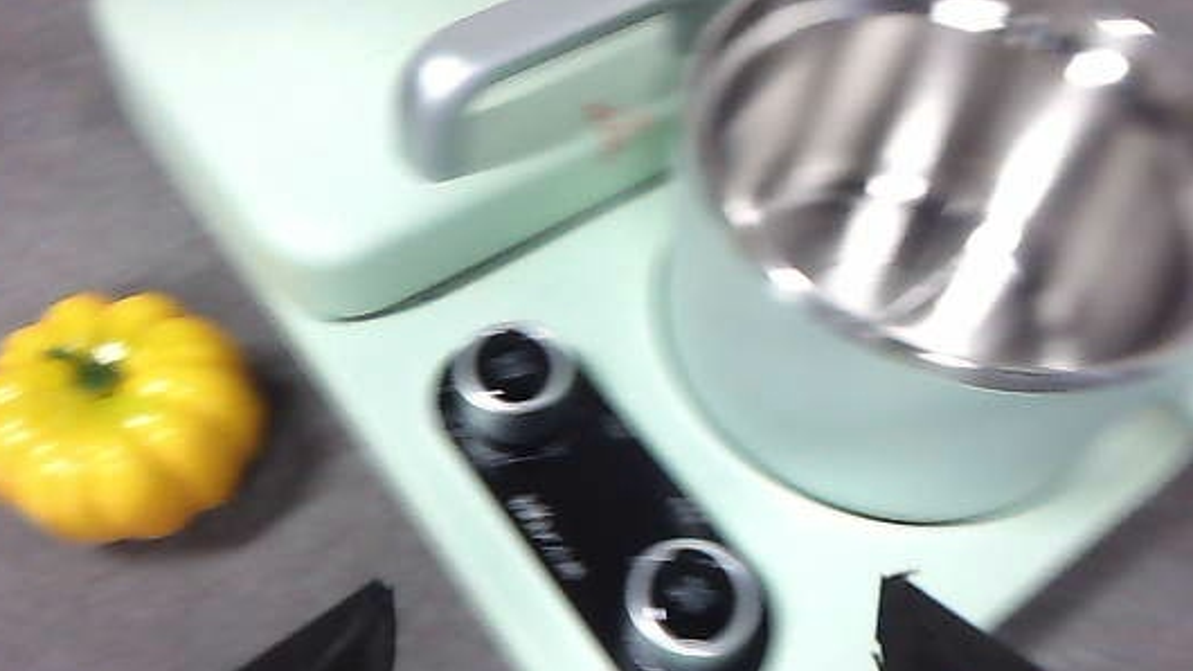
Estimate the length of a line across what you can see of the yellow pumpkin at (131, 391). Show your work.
Real size ≈ 7.7 cm
Opposite edges: (46, 527), (183, 310)
Apparent size = sqrt((183 - 46)^2 + (527 - 310)^2) = 257 px
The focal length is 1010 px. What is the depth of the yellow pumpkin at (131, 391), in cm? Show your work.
Distance from the camera = focal length * real size / apparent size = 1010 * 7.7 / 257 = 30.3 cm
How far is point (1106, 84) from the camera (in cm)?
29.7
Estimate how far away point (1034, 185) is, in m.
0.324
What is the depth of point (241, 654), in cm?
32.1
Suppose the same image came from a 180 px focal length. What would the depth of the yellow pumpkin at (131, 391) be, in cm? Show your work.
Distance from the camera = focal length * real size / apparent size = 180 * 7.7 / 257 = 5.4 cm
